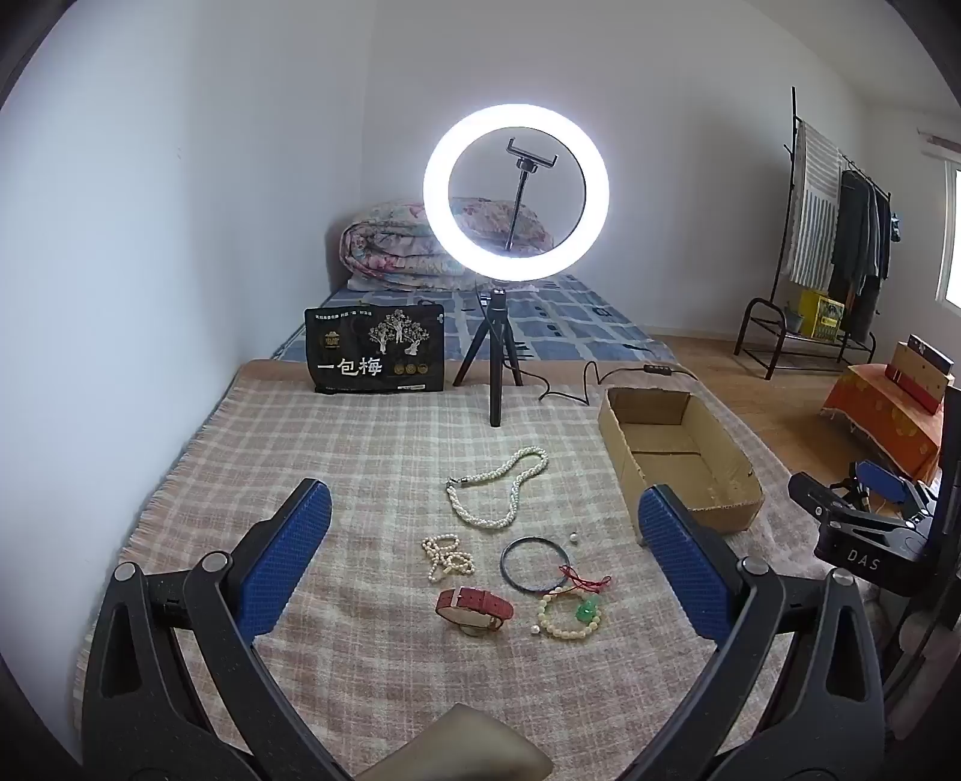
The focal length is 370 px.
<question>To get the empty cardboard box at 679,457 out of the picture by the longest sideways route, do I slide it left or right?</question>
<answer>left</answer>
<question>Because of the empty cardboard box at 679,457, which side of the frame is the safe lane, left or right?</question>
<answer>left</answer>
